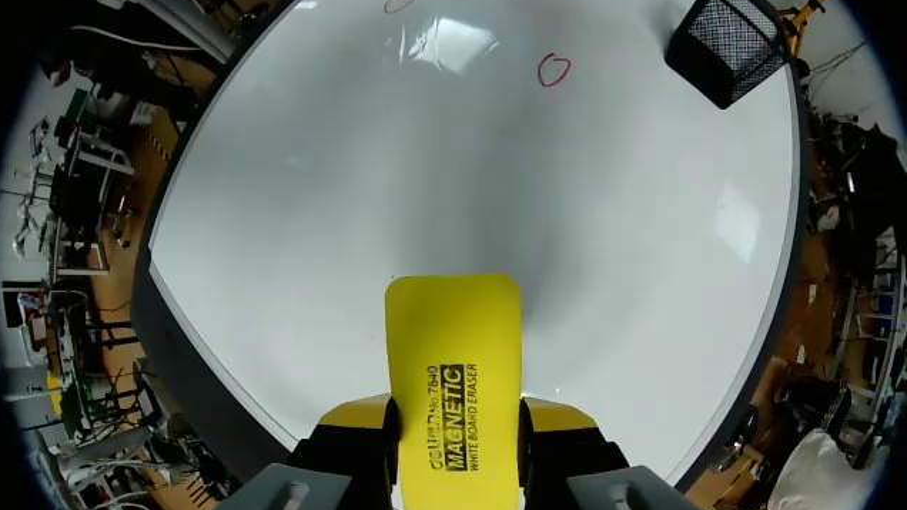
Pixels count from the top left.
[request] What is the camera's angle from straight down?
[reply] 8°
